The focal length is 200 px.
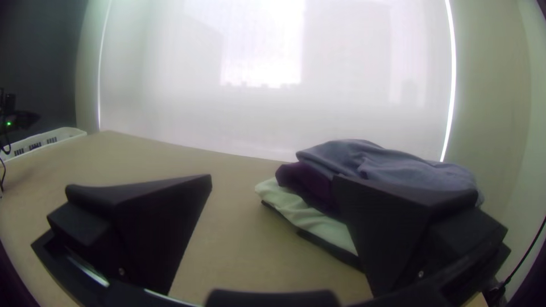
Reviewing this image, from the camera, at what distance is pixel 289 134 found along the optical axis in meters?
0.678

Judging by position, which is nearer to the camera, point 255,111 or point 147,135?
point 255,111

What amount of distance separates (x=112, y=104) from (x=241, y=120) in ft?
2.736

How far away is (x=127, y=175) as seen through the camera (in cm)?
36.4

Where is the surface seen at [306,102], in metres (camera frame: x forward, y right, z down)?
(0.649, 0.111, -0.096)

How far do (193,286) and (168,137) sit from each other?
74.9cm

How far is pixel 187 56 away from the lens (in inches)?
27.49

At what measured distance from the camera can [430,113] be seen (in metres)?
0.562

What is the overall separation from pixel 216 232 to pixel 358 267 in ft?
0.681

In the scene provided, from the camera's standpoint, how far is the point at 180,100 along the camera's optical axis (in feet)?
2.425

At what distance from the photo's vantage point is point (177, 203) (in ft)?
0.220

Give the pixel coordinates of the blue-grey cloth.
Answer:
(392, 165)

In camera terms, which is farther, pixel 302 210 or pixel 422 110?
pixel 422 110

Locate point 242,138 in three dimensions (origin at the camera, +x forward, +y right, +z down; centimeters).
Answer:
(71.4, -11.6, 3.0)

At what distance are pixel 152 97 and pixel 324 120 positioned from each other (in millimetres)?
746

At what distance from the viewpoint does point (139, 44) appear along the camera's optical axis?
73.7 cm

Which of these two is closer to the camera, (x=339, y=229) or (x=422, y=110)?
(x=339, y=229)

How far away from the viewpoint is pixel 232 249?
225 mm
